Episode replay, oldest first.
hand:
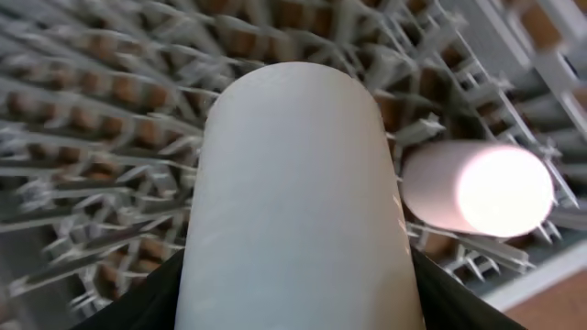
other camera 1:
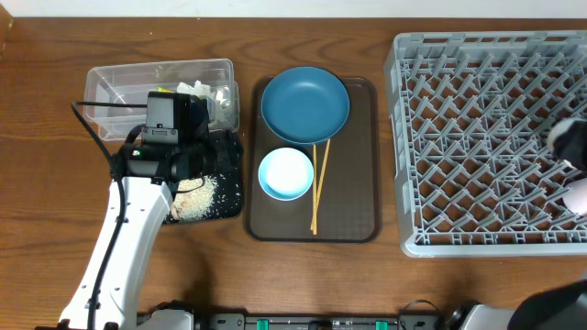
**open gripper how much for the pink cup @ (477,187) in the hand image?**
Approx. 0.059 m.

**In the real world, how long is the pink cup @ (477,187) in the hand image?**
Approx. 0.108 m.

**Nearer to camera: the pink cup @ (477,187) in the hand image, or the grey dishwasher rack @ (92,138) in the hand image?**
The pink cup.

